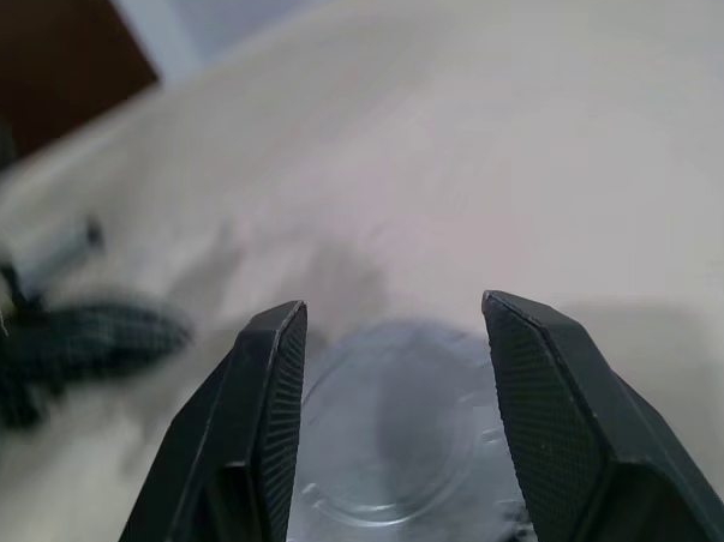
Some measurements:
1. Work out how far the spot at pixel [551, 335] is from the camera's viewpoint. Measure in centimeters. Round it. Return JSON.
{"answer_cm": 8}
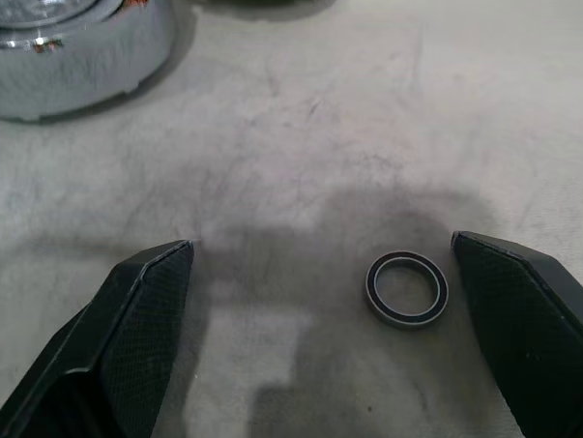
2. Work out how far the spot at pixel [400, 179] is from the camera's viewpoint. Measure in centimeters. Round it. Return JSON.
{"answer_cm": 12}
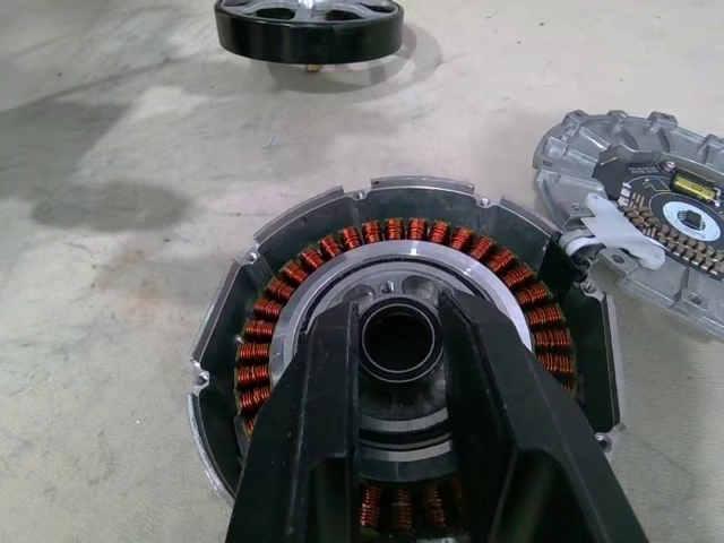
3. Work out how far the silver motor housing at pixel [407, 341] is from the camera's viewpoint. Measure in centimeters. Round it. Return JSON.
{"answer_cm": 10}
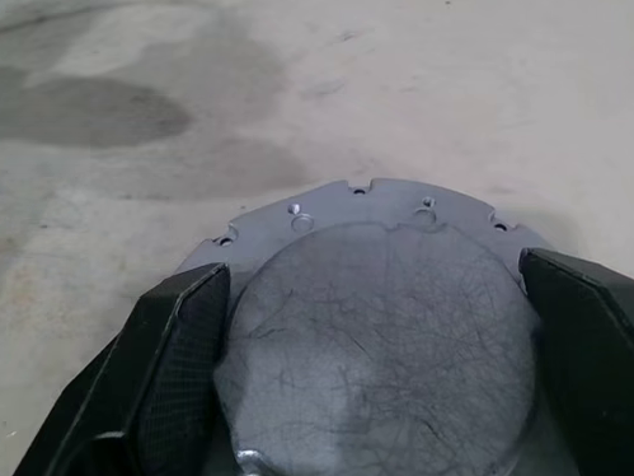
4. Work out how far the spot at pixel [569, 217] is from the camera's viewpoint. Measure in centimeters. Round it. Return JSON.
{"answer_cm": 14}
